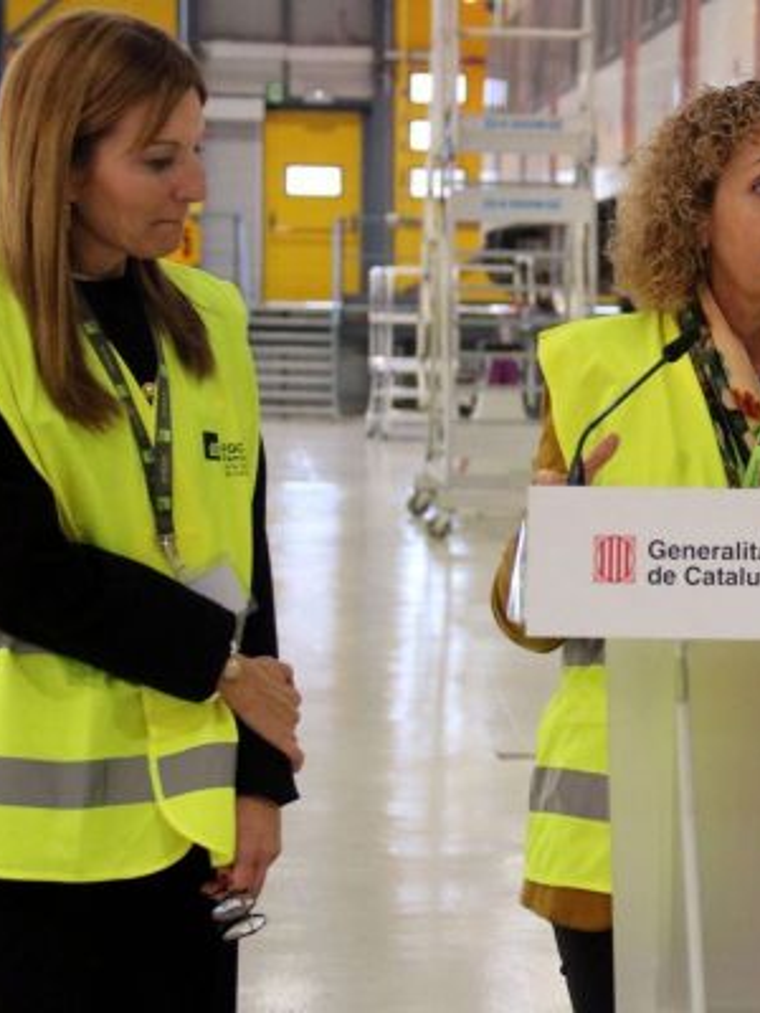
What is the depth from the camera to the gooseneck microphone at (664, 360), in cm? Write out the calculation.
Opposite edges: (695, 314), (566, 482)
Physical size parallel to the image plane ≈ 19.9 cm
Size in the image = √((695 - 566)² + (482 - 314)²) = 212 px
Focal length ≈ 2960 px
Depth = focal length × physical size / size in the image = 2960 × 19.9 / 212 = 277.8 cm
